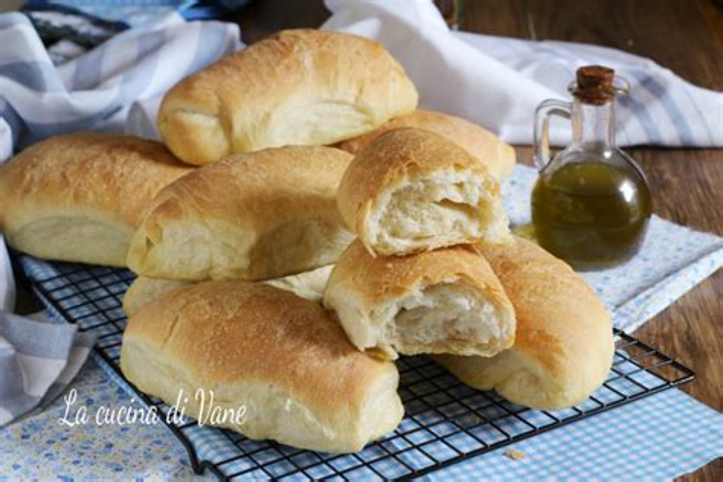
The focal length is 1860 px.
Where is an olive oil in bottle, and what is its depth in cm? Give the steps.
Location: (589, 182)
Edge pixels: (580, 69), (595, 269)
Apparent size = sqrt((595 - 580)^2 + (269 - 69)^2) = 201 px
Physical size ≈ 12.5 cm
Depth = focal length * physical size / apparent size = 1860 * 12.5 / 201 = 115.7 cm
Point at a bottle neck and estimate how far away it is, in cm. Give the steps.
Location: (592, 125)
Edge pixels: (584, 102), (600, 151)
Apparent size = sqrt((600 - 584)^2 + (151 - 102)^2) = 52 px
Physical size ≈ 3.2 cm
Depth = focal length * physical size / apparent size = 1860 * 3.2 / 52 = 114.5 cm
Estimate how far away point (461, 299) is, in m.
0.962
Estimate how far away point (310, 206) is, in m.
1.058
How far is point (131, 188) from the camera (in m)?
1.147
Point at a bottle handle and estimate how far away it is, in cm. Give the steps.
Location: (543, 127)
Edge pixels: (537, 168), (555, 99)
Apparent size = sqrt((555 - 537)^2 + (168 - 99)^2) = 71 px
Physical size ≈ 4.6 cm
Depth = focal length * physical size / apparent size = 1860 * 4.6 / 71 = 120.5 cm
